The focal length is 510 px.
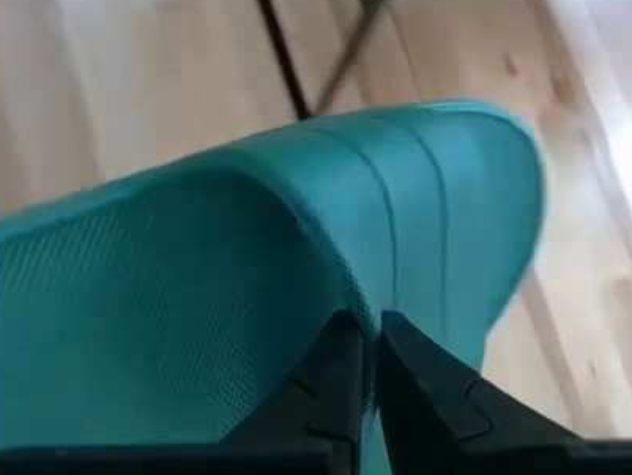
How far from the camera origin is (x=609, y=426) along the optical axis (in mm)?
358

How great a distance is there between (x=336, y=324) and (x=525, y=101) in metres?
0.356

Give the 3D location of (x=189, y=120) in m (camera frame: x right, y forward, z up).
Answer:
(-0.082, 0.337, 0.076)

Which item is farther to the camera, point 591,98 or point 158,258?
point 591,98

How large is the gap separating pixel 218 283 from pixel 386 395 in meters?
0.074

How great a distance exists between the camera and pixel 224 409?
151mm

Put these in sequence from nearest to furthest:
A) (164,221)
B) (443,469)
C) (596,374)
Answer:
1. (443,469)
2. (164,221)
3. (596,374)

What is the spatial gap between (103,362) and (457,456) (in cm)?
11.5

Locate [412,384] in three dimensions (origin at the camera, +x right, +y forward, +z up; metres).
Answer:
(0.015, 0.077, -0.022)

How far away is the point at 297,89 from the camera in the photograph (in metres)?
0.356

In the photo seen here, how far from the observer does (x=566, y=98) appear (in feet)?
1.311

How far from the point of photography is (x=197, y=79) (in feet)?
1.124

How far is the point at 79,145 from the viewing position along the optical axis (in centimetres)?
32.0

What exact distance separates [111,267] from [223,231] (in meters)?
0.032

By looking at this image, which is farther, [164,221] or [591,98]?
[591,98]

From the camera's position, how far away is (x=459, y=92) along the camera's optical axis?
0.381 metres

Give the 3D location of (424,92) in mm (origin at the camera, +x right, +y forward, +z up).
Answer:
(80, 375, 106)

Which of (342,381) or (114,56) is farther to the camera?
(114,56)

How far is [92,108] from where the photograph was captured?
1.068 ft

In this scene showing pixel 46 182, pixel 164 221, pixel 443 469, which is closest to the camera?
pixel 443 469

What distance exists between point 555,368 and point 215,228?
0.305 m

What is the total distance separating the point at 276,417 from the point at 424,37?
37.4cm

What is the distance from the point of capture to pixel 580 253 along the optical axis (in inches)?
14.90
